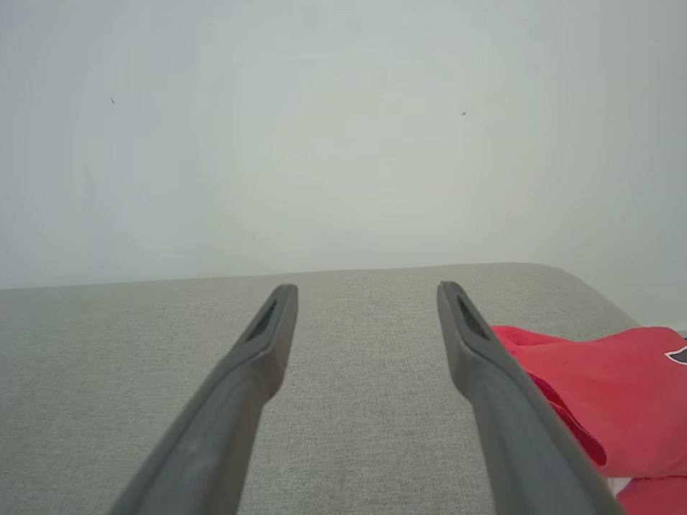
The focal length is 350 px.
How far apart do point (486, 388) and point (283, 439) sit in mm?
206

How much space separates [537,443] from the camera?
2.24 inches

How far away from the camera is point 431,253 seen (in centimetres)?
66.5

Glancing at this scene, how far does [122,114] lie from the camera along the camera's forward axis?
1.999 ft

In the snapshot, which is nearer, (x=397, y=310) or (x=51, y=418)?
(x=51, y=418)

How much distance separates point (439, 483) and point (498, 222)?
535 mm

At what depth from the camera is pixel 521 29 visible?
534 mm

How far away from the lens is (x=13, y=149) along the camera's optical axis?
636mm

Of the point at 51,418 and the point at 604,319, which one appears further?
the point at 604,319

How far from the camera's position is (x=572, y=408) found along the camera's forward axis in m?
0.173

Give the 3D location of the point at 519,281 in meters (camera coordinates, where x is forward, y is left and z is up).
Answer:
(0.445, -0.234, -0.031)

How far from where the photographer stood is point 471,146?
1.953 feet

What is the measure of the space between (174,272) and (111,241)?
12.1 cm

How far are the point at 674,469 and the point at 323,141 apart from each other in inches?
22.97

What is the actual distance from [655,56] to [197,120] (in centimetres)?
75.4

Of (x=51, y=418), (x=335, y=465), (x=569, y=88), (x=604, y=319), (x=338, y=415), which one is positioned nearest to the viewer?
(x=335, y=465)

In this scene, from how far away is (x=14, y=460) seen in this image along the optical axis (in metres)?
0.243

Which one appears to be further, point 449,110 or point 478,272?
point 449,110

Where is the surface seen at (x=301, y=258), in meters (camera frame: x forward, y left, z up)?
(0.681, 0.078, -0.002)

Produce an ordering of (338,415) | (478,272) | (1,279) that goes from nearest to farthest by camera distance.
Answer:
(338,415) → (478,272) → (1,279)

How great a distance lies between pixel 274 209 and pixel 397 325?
38.0 cm

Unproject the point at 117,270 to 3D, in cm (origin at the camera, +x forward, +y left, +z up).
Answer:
(70.5, 42.6, -2.5)

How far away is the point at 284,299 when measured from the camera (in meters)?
0.106
